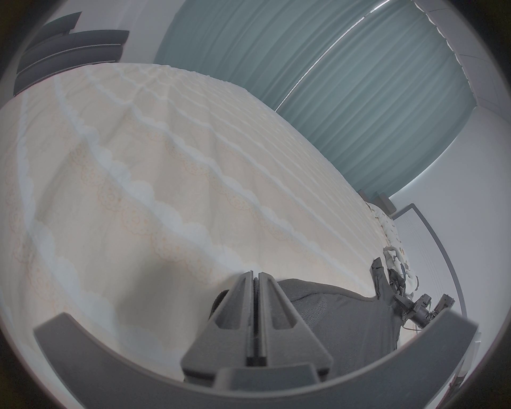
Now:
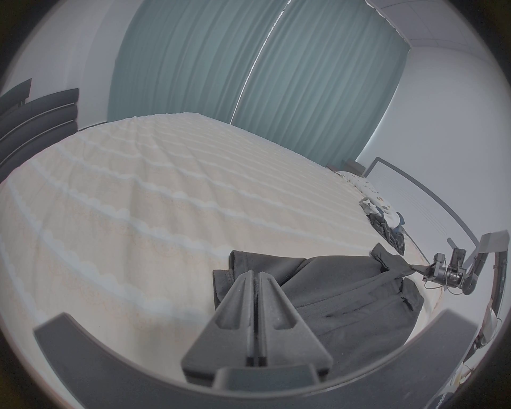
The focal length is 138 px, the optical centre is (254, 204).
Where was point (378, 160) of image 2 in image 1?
[412, 206]
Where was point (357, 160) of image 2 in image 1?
[391, 197]
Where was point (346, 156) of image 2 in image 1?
[381, 189]
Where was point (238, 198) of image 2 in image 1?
[254, 223]
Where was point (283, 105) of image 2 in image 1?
[338, 111]
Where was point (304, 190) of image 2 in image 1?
[342, 224]
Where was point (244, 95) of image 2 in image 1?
[300, 86]
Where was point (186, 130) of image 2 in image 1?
[221, 96]
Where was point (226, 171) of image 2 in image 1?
[251, 164]
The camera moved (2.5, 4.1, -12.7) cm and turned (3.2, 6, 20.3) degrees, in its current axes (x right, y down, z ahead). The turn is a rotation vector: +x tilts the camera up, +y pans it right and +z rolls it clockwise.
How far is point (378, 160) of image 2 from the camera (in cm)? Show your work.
Same point in image 1: (412, 206)
Lens distortion: too large to triangulate
Estimated depth ≈ 132.6 cm
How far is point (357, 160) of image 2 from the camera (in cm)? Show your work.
Same point in image 1: (391, 197)
Lens distortion: too large to triangulate
Estimated depth ≈ 166.0 cm
